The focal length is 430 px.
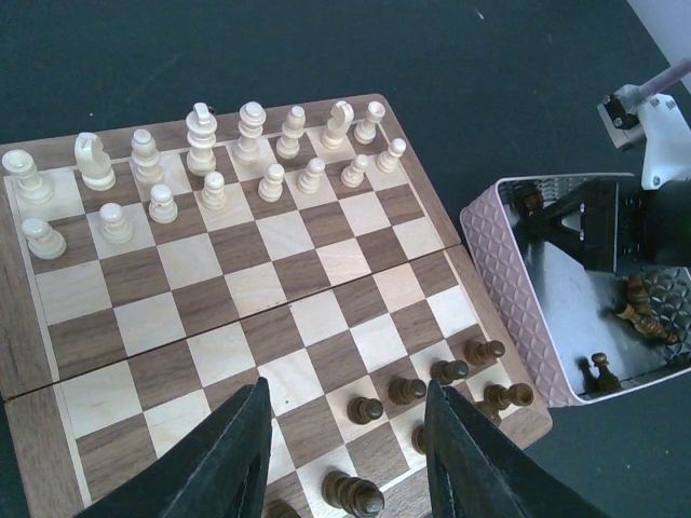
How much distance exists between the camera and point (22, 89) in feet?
0.923

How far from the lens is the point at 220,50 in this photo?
0.346 metres

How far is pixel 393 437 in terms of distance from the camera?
250 mm

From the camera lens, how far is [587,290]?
37.4 cm

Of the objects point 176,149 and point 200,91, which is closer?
point 176,149

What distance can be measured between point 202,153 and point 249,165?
0.037 metres

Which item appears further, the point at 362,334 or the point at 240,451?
the point at 362,334

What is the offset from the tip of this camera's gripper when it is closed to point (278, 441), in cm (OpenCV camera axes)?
(-3.8, 6.5, 13.4)

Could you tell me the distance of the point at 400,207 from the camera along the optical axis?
1.027 feet

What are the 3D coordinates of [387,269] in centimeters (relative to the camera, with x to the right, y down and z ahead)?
(2.7, 0.5, 29.1)

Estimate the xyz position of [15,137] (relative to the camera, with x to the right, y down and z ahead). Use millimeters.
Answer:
(-213, -80, 268)

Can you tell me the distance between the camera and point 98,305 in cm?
22.5

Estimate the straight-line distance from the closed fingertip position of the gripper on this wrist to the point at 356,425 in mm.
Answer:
163

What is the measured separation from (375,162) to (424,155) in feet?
0.237

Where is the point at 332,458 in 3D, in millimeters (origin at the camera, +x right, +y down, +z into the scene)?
(-9, 109, 235)

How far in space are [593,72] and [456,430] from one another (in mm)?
591

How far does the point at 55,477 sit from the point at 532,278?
1.139ft

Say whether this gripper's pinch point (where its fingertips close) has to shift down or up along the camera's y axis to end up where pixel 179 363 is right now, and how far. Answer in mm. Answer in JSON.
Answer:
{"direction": "down", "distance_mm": 22}

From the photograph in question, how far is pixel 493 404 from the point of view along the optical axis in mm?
272

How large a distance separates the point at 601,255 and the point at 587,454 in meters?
0.155

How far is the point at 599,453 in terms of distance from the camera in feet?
1.048

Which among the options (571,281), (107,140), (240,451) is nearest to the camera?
(240,451)

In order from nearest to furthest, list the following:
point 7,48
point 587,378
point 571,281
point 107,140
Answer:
point 107,140
point 7,48
point 587,378
point 571,281

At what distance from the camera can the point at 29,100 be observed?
28.0 centimetres

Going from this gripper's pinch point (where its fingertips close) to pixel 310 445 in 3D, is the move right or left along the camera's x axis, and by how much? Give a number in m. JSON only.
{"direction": "left", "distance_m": 0.021}

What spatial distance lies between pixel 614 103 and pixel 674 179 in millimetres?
64
